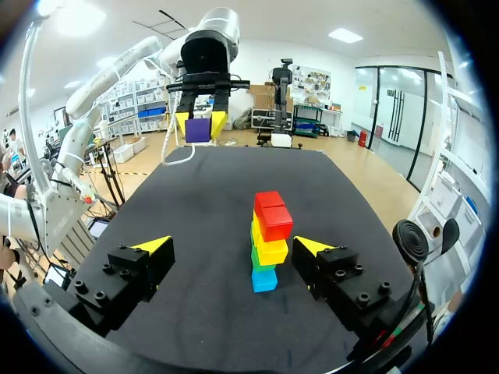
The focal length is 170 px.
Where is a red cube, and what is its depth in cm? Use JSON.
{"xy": [276, 221], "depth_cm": 17.2}
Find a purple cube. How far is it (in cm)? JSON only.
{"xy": [198, 128], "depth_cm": 19.3}
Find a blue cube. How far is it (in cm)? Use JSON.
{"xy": [263, 280], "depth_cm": 19.3}
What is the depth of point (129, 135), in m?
3.909
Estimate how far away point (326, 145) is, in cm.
318.4
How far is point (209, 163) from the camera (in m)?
0.567
